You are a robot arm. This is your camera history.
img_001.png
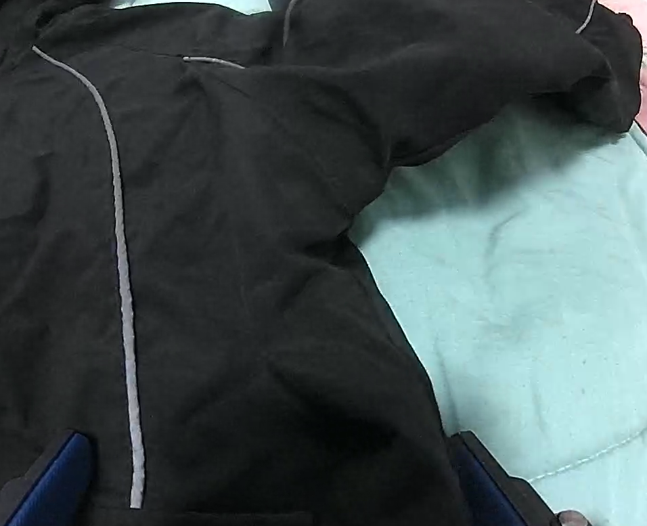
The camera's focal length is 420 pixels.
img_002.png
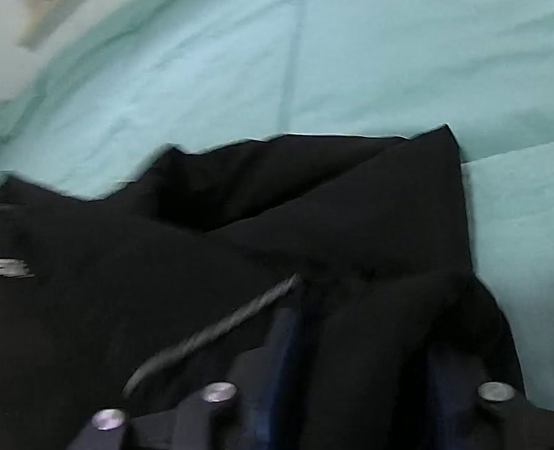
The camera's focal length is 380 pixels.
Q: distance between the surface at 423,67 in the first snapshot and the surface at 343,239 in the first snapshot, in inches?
3 inches

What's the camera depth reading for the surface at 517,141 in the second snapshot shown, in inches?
7 inches

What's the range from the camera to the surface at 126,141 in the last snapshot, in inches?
18 inches

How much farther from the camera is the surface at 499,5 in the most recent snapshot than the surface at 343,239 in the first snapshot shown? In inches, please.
4 inches

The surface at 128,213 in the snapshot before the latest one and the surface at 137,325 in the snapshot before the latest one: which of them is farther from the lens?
the surface at 128,213 in the snapshot before the latest one

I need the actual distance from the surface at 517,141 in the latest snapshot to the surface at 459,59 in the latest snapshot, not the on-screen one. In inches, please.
4 inches

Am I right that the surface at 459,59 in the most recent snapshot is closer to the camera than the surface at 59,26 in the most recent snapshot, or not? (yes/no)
yes

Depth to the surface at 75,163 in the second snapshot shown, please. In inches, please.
21 inches

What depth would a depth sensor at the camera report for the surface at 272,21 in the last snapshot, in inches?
17 inches

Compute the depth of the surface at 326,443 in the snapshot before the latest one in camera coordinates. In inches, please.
4 inches

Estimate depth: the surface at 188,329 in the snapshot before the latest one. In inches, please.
5 inches

